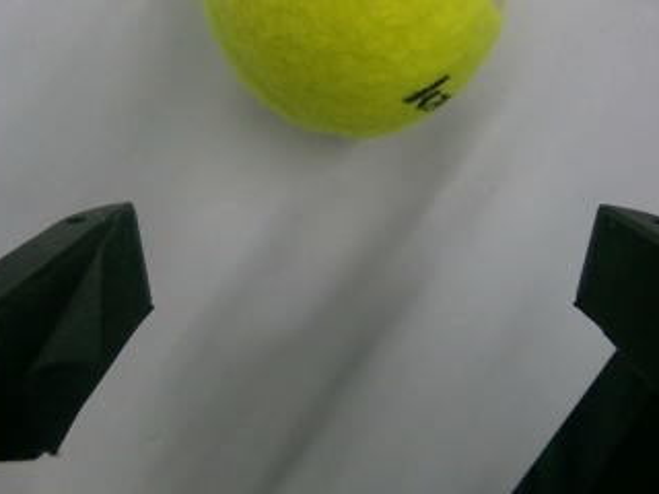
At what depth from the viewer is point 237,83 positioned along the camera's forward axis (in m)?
0.132

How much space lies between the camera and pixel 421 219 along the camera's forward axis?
0.141m

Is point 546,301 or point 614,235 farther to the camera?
point 546,301

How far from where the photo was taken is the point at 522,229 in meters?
0.144

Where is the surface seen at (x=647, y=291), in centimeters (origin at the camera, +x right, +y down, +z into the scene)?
(5.5, 0.8, 7.5)

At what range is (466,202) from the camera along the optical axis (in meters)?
0.142

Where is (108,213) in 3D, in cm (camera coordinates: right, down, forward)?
(-4.0, -0.6, 8.1)

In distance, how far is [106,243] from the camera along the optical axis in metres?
0.077

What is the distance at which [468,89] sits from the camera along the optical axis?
0.453 ft

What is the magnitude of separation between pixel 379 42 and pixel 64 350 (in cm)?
7.3

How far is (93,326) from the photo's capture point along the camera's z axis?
0.074 m

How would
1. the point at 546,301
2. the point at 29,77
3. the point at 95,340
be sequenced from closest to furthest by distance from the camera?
the point at 95,340, the point at 29,77, the point at 546,301

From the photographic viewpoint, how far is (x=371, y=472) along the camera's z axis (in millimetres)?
148

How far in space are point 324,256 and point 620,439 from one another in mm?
127

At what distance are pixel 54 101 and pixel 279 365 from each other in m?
0.101

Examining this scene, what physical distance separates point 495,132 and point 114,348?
0.401 feet

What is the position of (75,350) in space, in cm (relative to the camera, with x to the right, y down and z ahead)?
(-3.9, 1.6, 6.9)

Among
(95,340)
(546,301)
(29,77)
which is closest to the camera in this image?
(95,340)

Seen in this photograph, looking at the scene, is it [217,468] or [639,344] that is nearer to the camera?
[639,344]

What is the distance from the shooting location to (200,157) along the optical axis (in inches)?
5.25

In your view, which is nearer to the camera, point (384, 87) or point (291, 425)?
point (384, 87)

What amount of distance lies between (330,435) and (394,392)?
0.025 meters

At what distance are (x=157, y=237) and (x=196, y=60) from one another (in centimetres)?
5.3
